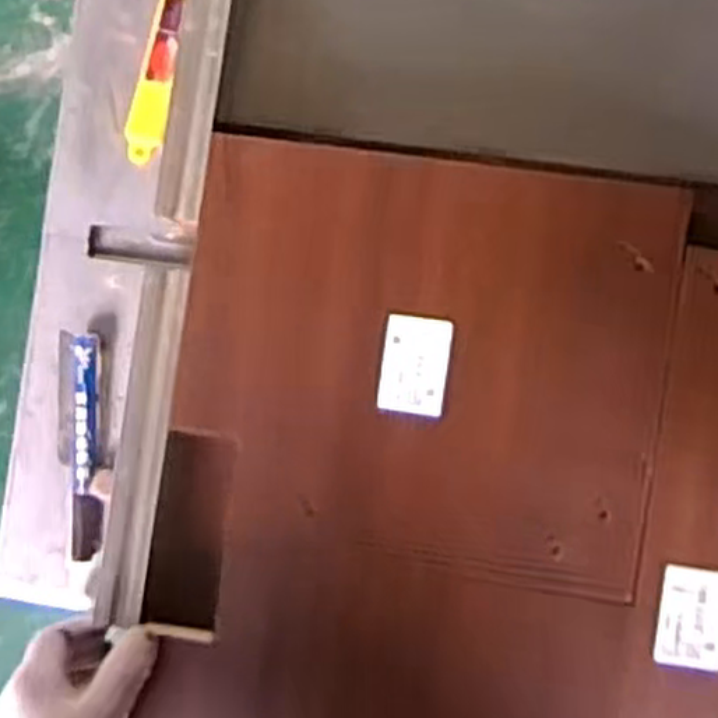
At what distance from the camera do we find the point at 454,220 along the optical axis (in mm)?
662

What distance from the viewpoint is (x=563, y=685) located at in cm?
63.7

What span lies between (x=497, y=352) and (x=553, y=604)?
6.35 inches

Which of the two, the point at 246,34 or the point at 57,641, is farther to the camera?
the point at 246,34

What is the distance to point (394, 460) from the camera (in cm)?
65.9

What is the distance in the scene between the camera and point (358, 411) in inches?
26.15

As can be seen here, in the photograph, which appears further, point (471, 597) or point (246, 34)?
point (246, 34)

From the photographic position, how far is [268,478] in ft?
2.20

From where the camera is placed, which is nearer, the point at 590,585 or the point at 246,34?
the point at 590,585

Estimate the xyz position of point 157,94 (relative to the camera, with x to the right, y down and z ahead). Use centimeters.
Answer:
(-14.4, -18.9, 73.4)

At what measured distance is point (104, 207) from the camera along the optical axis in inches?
29.78

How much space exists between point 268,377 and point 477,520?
0.16 meters

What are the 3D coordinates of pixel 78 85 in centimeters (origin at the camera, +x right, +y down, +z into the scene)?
(-20.7, -20.2, 75.7)

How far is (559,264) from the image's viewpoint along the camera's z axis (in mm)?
657

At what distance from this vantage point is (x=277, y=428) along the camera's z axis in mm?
670

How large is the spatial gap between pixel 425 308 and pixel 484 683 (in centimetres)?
24.0

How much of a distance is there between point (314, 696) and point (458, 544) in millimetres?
136

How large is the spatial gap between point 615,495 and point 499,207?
195 millimetres

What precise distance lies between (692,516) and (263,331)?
29.5 cm

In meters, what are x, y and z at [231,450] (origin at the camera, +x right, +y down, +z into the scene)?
(-0.085, 0.061, 0.675)

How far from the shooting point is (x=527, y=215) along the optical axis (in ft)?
2.16
